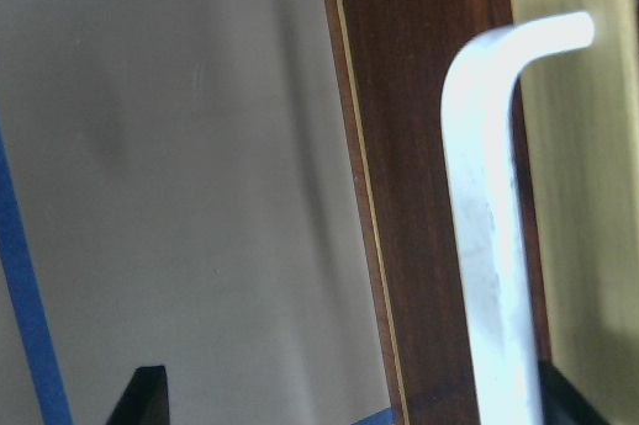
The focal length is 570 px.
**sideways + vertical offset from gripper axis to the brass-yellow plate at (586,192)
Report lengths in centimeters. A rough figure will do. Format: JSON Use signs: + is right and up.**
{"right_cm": 6, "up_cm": 5}

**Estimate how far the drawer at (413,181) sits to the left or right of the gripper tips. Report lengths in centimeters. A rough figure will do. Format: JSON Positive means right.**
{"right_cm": 4}

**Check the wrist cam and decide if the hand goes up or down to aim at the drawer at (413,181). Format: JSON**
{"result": "up"}

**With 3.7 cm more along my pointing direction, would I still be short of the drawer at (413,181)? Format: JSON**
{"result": true}

